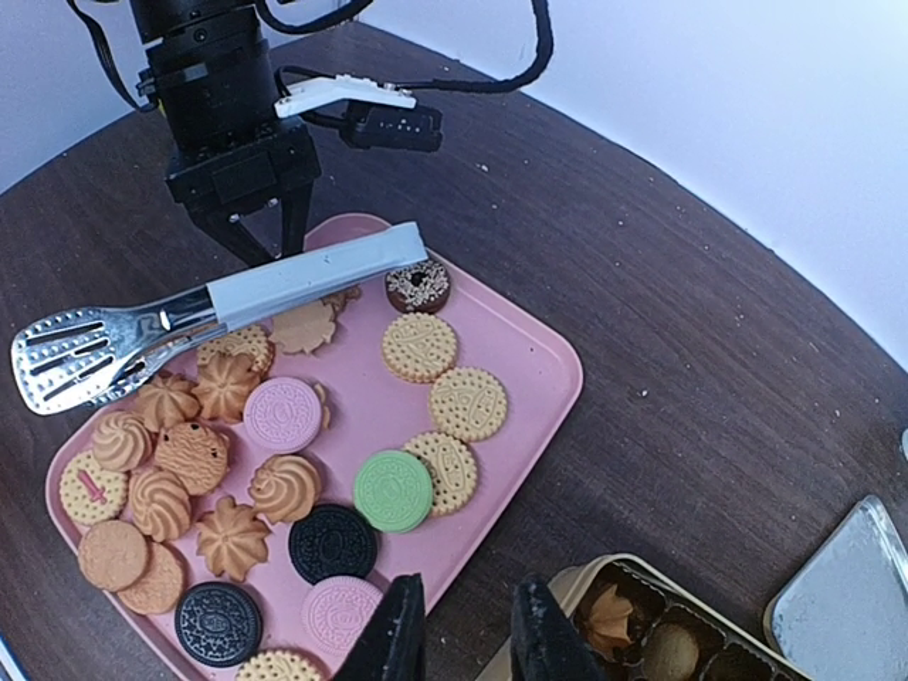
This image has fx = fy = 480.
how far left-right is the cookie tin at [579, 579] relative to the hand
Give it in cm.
5.4 cm to the right

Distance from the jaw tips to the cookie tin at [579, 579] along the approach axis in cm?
7.8 cm

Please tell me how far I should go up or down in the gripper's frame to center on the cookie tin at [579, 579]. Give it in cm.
10.0 cm down

